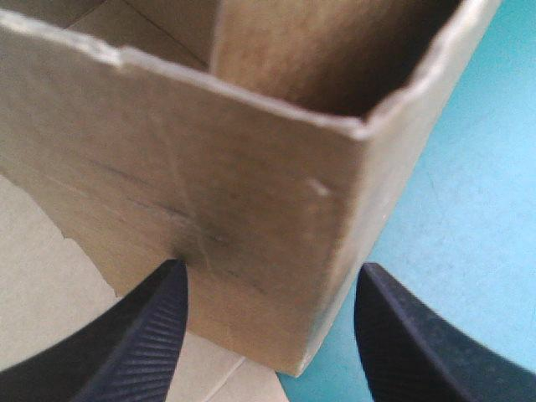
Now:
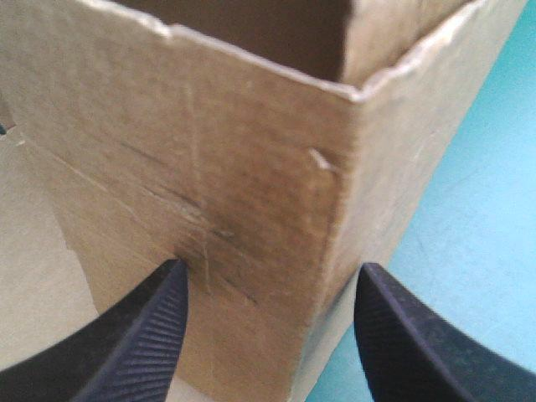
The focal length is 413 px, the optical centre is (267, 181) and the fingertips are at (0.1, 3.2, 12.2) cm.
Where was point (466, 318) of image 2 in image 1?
[474, 257]
